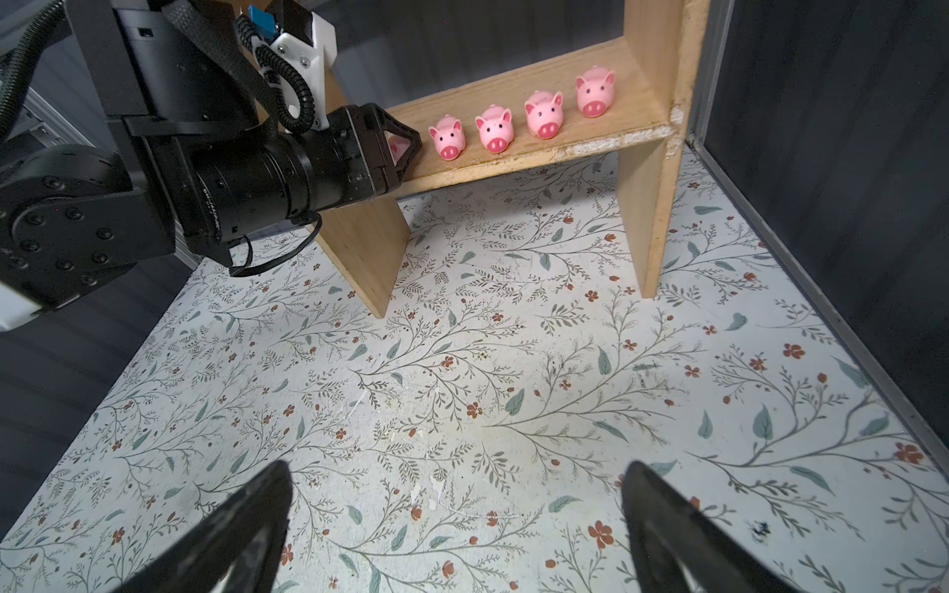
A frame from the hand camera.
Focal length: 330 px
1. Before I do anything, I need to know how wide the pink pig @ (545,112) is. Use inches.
About 1.2 in across.
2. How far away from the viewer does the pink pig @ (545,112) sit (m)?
Depth: 0.289 m.
